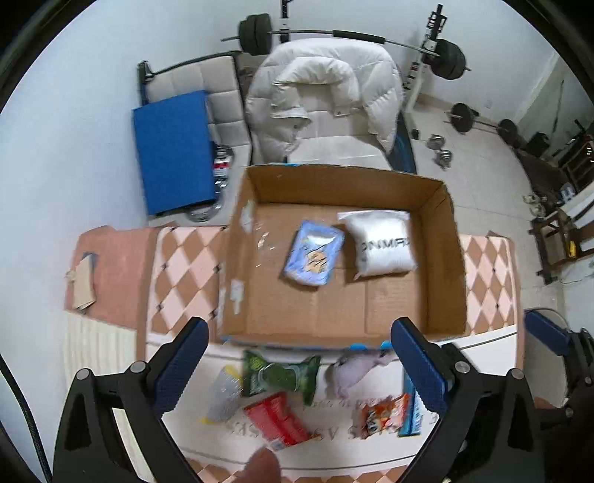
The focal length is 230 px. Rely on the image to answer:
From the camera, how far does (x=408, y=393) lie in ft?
1.030

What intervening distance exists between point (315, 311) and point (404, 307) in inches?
6.17

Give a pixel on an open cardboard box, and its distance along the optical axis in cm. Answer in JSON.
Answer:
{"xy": [442, 268], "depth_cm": 32.2}

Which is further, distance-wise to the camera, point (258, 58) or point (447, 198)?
point (258, 58)

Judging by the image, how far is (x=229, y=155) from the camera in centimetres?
81.6

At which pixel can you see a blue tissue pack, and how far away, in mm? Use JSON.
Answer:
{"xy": [314, 253], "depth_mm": 366}

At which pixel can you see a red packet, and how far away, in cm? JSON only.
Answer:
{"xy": [277, 418], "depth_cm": 29.0}

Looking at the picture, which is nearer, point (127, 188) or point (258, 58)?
point (127, 188)

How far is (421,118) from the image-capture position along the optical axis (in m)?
1.546

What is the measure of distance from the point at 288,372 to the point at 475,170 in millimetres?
1997

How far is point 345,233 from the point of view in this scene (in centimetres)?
40.5

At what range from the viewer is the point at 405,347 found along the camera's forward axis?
0.113 meters

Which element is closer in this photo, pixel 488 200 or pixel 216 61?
pixel 216 61

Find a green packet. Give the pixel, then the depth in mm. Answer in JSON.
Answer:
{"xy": [280, 377], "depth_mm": 299}

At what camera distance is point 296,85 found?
633 millimetres

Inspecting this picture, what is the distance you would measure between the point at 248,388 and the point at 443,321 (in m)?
0.324

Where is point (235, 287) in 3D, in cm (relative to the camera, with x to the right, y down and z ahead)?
(-9.4, 5.3, 32.1)

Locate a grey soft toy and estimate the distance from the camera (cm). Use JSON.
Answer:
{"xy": [358, 370], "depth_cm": 30.6}

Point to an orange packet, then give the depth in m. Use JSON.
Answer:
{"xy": [384, 411], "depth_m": 0.292}

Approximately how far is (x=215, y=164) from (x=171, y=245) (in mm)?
489

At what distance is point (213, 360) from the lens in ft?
1.134

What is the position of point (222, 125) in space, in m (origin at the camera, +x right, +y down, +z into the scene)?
(-0.314, -0.507, 0.800)

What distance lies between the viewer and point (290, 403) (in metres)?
0.319
